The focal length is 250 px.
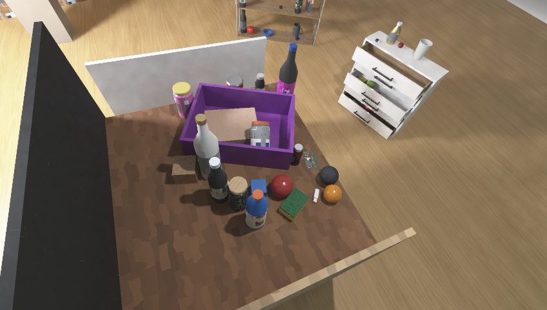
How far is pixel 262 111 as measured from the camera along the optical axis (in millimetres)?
1144

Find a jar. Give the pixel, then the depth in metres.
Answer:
(183, 98), 0.984 metres

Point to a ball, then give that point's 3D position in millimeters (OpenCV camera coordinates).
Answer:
[329,175], at (203, 74, 921)

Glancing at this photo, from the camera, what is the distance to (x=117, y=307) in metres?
0.67

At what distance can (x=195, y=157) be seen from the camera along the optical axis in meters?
0.91

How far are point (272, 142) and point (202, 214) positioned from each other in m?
0.40

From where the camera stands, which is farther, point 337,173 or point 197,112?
point 197,112

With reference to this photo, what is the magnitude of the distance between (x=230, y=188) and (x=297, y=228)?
0.28 metres

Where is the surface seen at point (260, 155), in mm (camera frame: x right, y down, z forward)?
(-46, 4, 926)

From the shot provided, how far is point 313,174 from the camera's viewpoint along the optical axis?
1.00 meters

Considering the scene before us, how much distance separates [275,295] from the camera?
1.912 ft

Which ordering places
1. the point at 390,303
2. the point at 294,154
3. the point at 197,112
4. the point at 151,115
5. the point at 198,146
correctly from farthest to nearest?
the point at 390,303 > the point at 151,115 > the point at 197,112 > the point at 294,154 > the point at 198,146

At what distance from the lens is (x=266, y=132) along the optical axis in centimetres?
93.1

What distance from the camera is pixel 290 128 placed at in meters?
0.97

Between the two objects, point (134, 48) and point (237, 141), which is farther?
point (134, 48)

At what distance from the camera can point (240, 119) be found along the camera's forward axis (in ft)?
3.40

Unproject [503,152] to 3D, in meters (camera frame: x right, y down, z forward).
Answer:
(1.819, -0.023, 2.005)

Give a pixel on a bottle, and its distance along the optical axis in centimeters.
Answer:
(256, 210), 72.4 centimeters

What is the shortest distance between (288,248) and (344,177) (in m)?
1.01

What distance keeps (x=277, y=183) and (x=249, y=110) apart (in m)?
0.36
